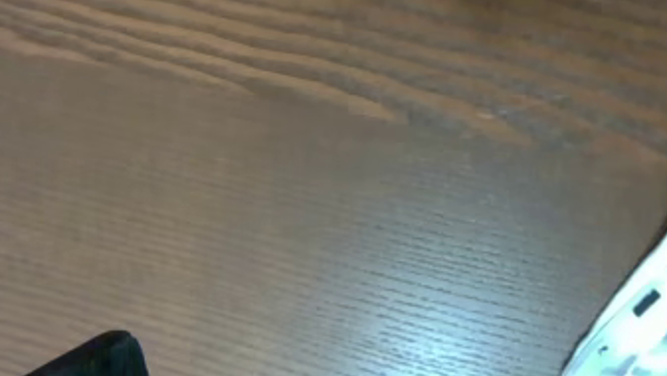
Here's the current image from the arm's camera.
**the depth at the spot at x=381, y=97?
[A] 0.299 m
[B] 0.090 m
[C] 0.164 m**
A

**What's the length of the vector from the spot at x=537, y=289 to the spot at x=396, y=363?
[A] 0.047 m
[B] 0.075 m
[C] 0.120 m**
B

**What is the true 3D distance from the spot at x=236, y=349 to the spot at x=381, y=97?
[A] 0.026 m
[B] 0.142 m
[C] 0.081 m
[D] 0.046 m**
B

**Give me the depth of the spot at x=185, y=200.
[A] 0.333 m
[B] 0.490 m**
A

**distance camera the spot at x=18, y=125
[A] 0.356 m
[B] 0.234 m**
A

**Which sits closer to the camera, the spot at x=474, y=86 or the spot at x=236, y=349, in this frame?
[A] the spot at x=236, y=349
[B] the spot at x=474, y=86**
B

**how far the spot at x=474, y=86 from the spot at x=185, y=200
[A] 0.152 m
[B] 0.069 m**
A

